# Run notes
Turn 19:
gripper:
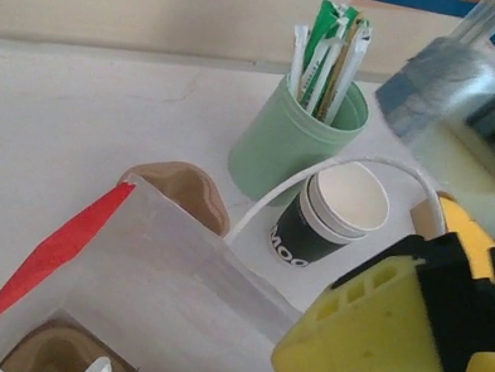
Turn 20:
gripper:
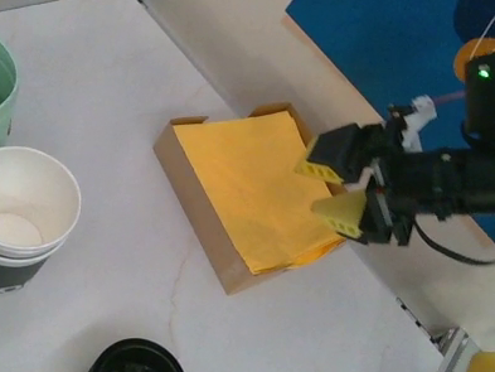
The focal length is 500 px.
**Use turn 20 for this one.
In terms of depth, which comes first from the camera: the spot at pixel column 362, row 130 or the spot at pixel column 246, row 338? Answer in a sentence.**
The spot at pixel column 362, row 130 is nearer the lens.

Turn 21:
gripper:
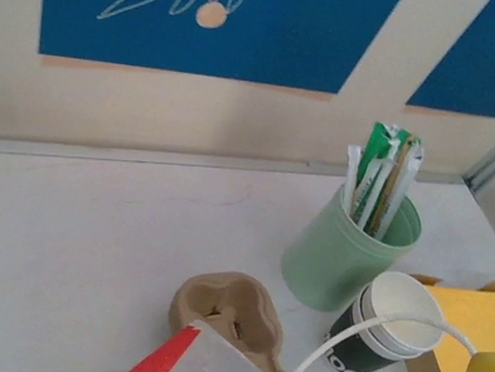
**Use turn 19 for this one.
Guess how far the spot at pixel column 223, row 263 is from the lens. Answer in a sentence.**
The depth is 266 mm.

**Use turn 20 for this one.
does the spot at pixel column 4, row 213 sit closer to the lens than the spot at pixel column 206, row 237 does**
Yes

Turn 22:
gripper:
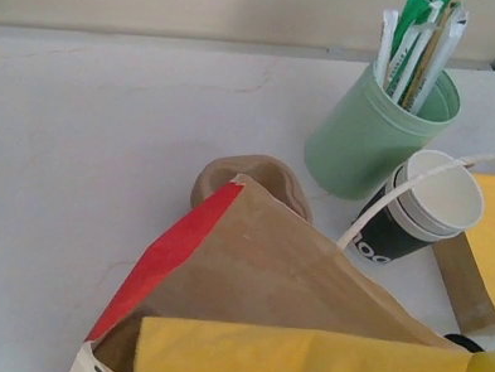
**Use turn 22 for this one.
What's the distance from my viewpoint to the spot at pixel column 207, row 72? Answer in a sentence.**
The spot at pixel column 207, row 72 sits about 647 mm away.

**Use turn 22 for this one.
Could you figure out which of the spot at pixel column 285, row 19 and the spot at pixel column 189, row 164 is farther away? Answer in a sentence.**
The spot at pixel column 285, row 19 sits farther back.

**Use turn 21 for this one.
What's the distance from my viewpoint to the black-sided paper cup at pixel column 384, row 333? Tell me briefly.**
About 501 mm from the camera.

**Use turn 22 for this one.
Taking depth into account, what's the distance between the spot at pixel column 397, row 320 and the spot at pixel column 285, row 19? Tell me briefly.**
Roughly 559 mm.

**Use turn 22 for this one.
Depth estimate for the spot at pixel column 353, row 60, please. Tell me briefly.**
Somewhere near 793 mm.

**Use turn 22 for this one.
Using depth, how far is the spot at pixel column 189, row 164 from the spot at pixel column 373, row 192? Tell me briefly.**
Somewhere around 229 mm.

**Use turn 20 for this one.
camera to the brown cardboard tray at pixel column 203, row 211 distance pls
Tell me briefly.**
554 mm or so.

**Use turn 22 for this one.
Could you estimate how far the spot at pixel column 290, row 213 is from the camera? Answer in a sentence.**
It's 249 mm away.

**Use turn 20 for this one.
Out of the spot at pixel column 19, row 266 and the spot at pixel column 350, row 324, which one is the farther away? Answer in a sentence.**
The spot at pixel column 350, row 324 is more distant.

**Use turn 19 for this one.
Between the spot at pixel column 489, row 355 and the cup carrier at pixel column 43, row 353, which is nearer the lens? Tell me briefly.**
Closer: the spot at pixel column 489, row 355

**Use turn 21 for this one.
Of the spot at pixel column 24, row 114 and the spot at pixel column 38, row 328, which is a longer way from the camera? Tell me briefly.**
Farther: the spot at pixel column 24, row 114

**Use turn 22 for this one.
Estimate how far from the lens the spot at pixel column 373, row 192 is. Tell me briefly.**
620 mm from the camera.

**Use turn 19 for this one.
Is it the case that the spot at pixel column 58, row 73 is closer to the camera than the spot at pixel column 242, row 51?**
Yes

